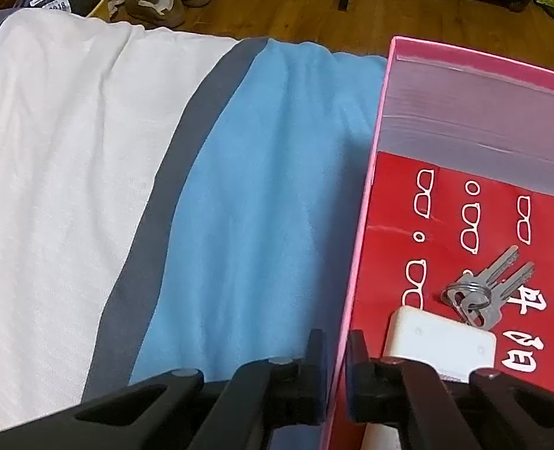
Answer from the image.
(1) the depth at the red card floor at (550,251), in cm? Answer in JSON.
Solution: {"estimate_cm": 22.8}
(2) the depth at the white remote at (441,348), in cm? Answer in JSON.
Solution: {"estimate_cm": 17.8}
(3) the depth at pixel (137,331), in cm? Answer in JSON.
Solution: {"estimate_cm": 23.2}
